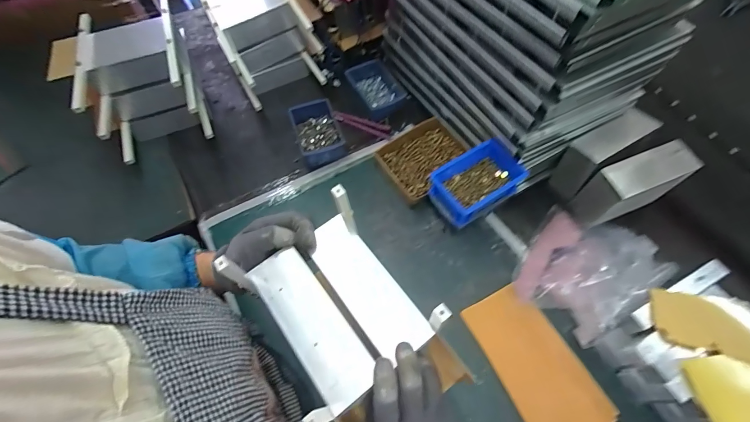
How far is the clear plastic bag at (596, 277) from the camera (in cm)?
54.5
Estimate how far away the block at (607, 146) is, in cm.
64.4
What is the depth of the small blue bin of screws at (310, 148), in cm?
73.7
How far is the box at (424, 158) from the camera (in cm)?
69.7
